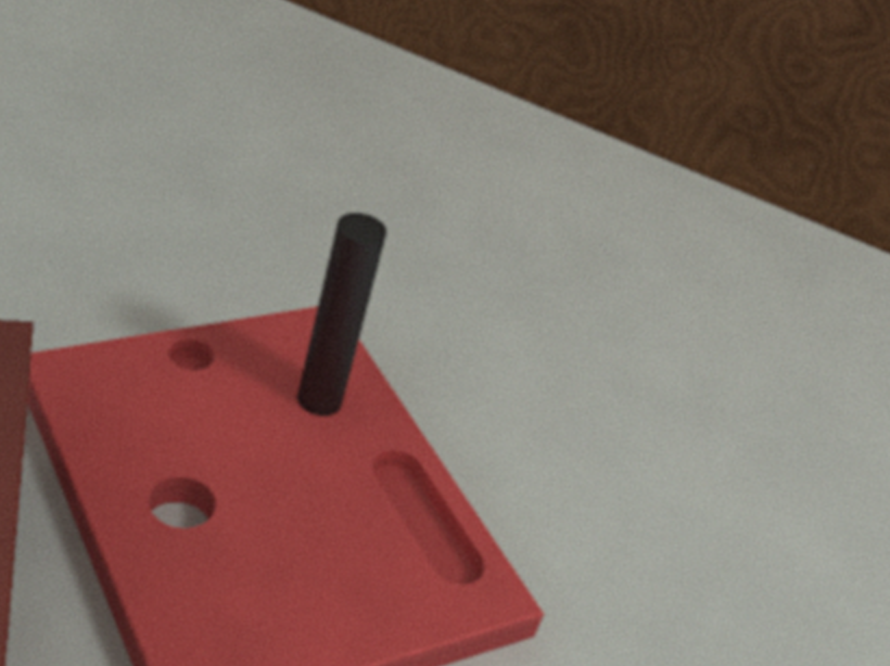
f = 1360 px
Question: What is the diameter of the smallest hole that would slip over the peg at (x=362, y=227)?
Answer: about 12 millimeters

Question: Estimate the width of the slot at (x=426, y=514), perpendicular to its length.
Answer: about 14 millimeters

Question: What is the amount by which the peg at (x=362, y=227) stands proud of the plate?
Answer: about 58 millimeters

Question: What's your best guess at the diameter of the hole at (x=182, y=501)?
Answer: about 16 millimeters

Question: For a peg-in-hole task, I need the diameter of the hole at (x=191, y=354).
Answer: about 13 millimeters

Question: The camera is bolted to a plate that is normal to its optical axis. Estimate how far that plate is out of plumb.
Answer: about 38°

